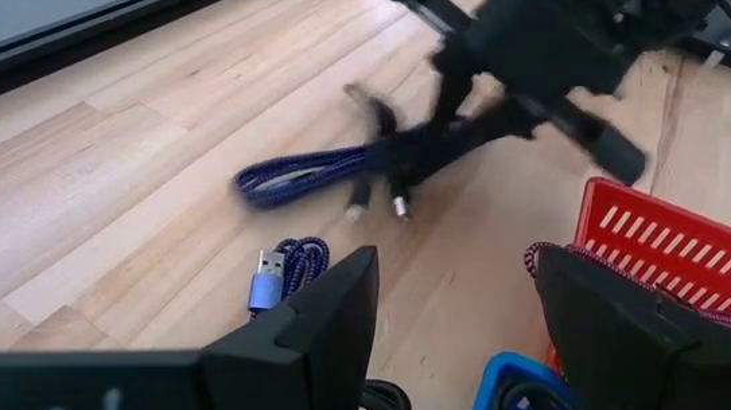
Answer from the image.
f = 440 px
Question: Quick question: up or down in the image to get the gripper away from the blue basket at (506, 364)?
Answer: Up.

Question: Is the robot hand farther left than the blue basket at (506, 364)?
Answer: Yep.

